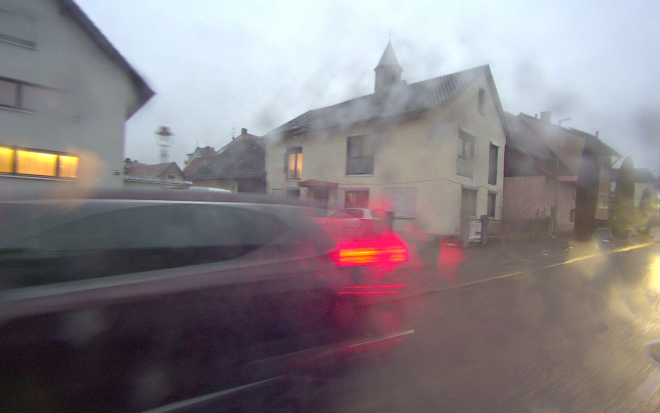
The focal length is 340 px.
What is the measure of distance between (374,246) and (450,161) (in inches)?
570

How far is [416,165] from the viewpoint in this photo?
16.3 meters

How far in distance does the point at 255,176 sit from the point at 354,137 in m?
12.0

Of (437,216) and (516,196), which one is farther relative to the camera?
(516,196)

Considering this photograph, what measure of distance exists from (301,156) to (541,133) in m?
19.0

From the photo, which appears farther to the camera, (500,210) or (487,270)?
(500,210)

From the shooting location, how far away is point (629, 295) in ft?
20.2

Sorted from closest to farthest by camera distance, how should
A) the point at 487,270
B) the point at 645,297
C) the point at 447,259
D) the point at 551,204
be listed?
the point at 645,297
the point at 487,270
the point at 447,259
the point at 551,204

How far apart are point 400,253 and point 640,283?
738 centimetres

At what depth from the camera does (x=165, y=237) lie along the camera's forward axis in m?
2.20

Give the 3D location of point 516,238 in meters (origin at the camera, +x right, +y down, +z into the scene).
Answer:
(8.64, 1.32, 15.90)

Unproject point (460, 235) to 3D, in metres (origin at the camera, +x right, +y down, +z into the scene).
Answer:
(5.08, 1.02, 13.45)

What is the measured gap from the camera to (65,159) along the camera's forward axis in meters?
16.1

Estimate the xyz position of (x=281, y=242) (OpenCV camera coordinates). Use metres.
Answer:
(-0.36, 0.23, 2.37)

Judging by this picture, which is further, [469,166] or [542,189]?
[542,189]

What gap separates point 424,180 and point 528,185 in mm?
8495

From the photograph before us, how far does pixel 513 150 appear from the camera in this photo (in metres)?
21.1

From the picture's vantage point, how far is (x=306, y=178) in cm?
2040

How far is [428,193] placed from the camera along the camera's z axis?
15828 millimetres

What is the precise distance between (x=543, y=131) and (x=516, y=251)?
18765 mm

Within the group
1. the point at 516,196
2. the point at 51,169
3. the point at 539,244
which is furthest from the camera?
the point at 516,196

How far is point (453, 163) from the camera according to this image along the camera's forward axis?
16229 mm

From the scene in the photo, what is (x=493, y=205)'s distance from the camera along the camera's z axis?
19.9m
